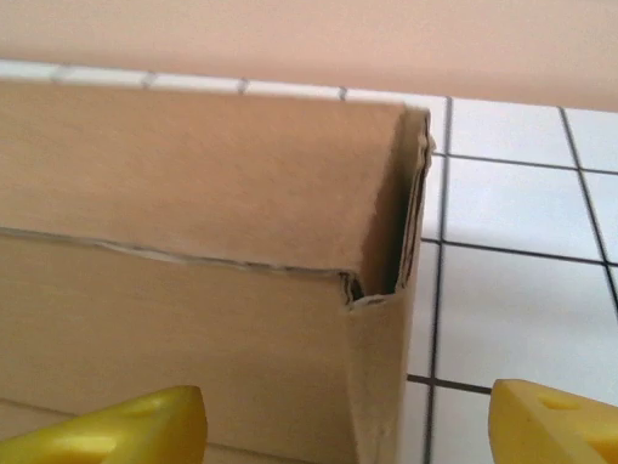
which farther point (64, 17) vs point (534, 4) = point (64, 17)
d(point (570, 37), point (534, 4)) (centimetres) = 4.3
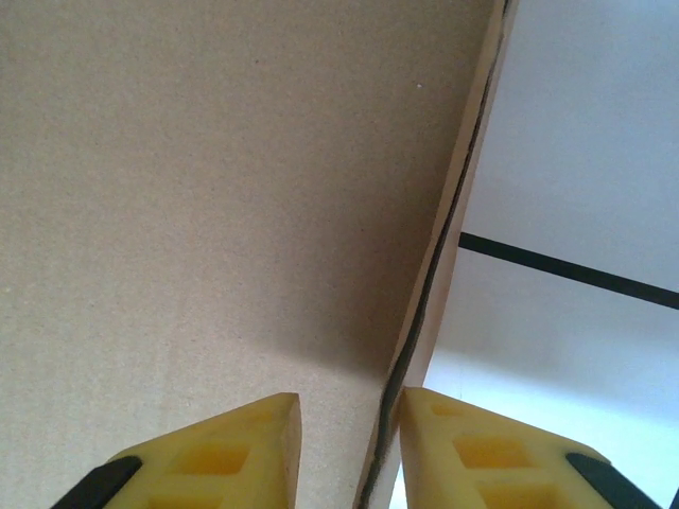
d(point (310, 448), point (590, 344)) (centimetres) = 8.1
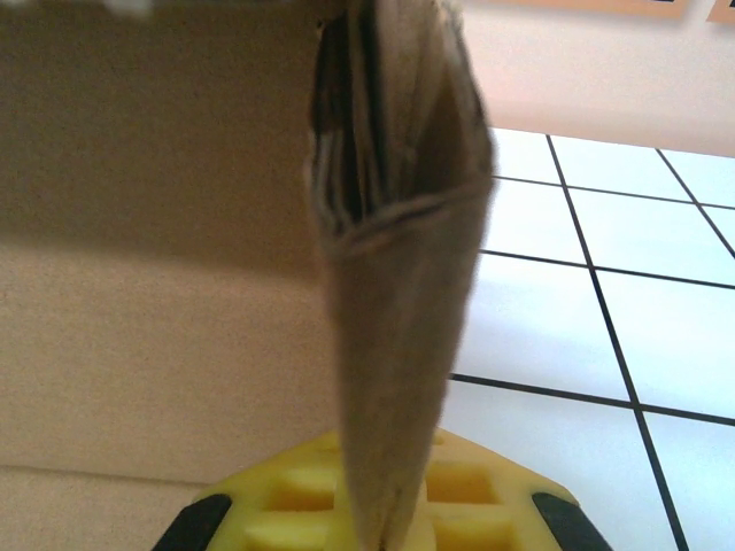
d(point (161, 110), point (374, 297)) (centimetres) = 4.6
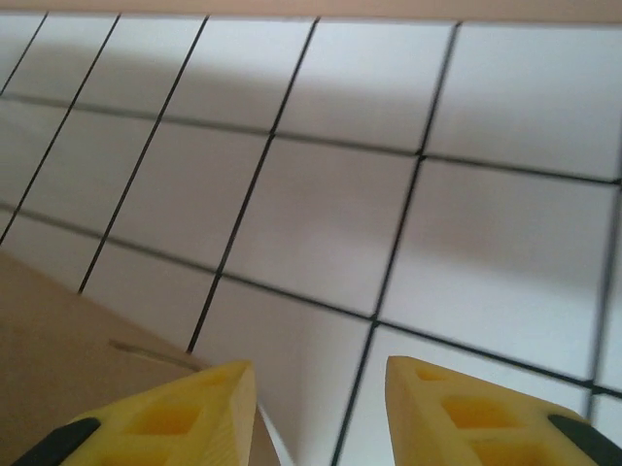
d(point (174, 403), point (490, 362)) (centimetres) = 16.0
